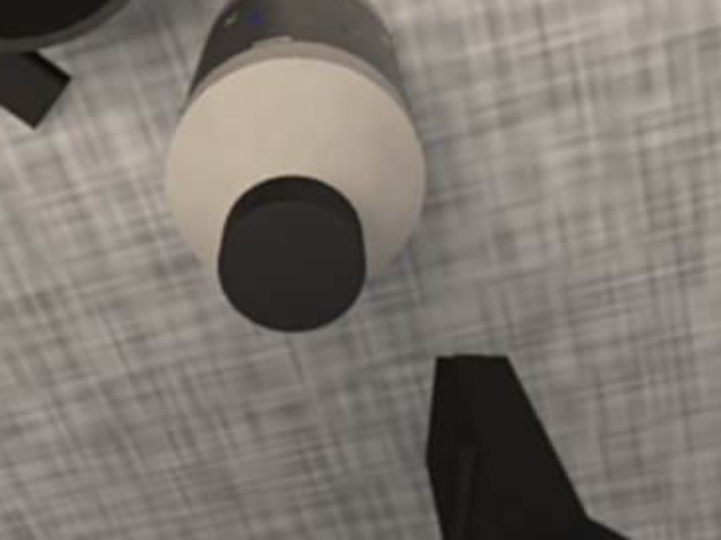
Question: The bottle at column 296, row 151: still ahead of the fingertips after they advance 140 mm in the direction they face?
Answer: No.

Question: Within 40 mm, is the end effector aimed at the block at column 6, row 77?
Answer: No.

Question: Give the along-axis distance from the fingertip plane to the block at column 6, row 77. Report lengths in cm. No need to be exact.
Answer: The block at column 6, row 77 is 20 cm ahead.

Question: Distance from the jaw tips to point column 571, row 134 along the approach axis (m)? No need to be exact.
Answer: Around 0.20 m forward.

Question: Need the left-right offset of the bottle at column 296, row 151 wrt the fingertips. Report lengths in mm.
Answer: That's 15 mm right.

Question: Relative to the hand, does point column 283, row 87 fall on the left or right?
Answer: Right for point column 283, row 87.

